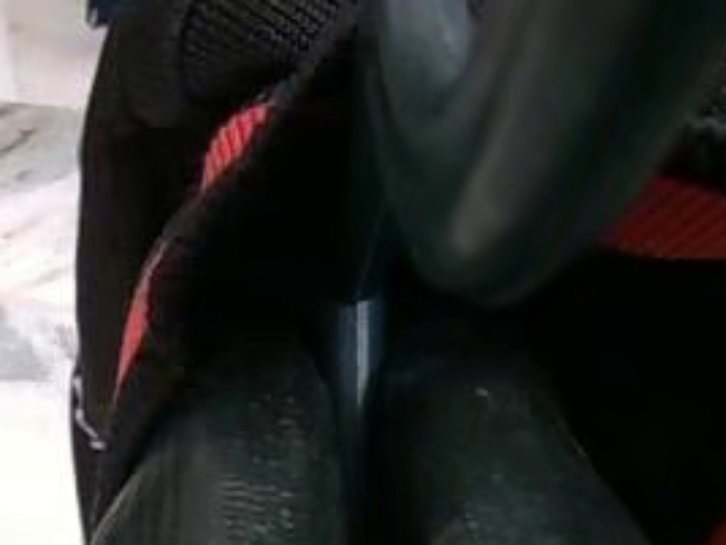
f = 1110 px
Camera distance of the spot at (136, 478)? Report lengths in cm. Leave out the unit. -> 6.5
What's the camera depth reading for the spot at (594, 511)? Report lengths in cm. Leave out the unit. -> 6.3
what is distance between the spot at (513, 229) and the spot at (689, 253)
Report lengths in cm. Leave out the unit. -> 1.6
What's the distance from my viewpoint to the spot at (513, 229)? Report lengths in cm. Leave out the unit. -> 6.5
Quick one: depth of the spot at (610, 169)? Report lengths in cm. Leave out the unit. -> 6.2
